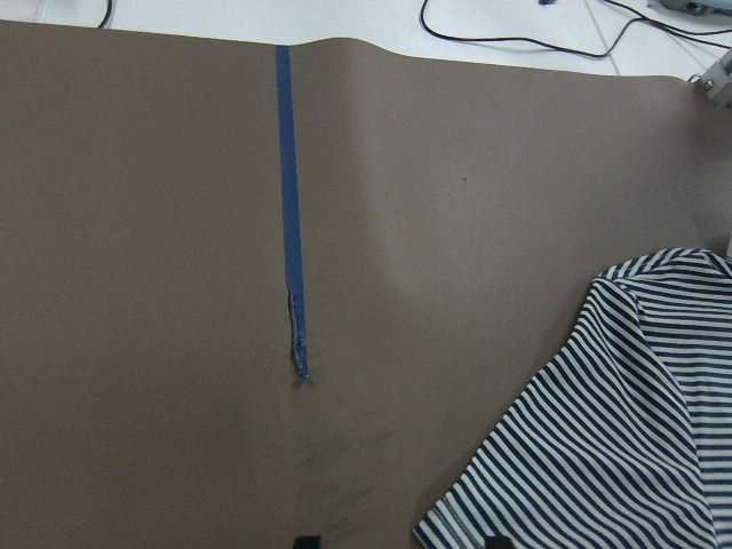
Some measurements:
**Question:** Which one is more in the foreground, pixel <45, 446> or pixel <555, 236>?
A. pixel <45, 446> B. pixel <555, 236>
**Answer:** A

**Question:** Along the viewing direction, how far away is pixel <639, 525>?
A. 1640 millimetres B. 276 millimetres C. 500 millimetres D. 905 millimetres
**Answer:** B

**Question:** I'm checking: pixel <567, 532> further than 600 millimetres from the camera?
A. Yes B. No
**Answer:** B

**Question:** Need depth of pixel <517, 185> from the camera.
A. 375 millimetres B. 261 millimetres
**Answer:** A

